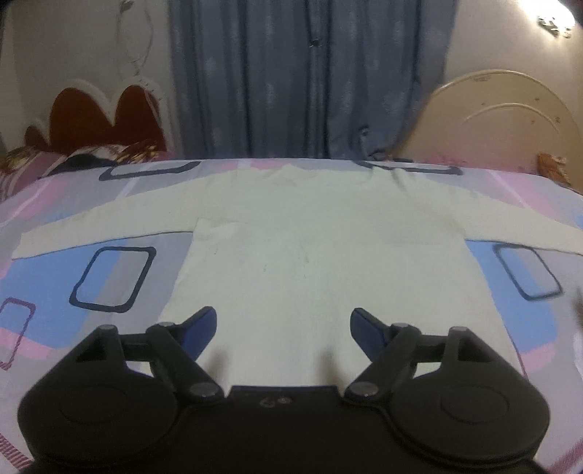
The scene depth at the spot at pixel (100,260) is 12in.
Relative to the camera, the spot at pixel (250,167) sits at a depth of 19in.
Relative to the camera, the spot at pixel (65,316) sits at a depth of 9in.
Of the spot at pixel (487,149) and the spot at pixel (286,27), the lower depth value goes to the spot at pixel (286,27).
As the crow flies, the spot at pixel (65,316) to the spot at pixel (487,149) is 71in.
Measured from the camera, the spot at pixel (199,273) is 11in away.
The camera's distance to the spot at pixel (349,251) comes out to 12in.
